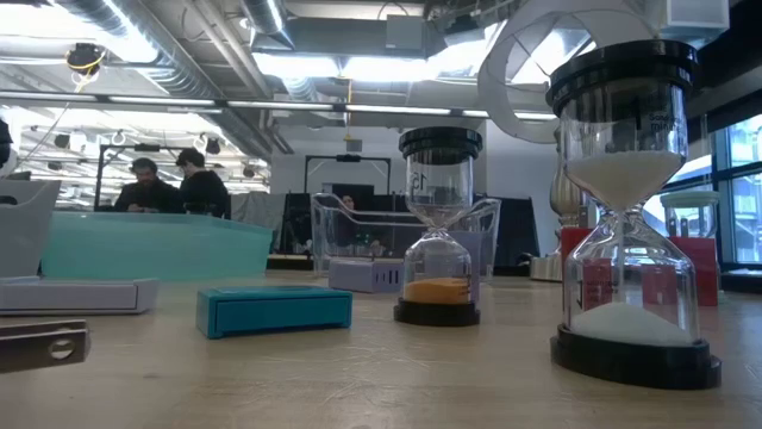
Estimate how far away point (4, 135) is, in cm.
40.4
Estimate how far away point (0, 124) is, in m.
0.40
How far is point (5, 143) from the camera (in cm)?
41.1
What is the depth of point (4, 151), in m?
0.41
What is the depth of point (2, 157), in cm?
40.8
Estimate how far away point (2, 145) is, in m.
0.41
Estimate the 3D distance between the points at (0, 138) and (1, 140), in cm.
0.2
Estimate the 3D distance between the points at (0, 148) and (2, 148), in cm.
0.3
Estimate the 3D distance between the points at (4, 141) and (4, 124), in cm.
2.0
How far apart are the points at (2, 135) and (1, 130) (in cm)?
0.6
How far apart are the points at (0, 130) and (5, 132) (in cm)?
0.6
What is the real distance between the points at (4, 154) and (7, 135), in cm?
2.1
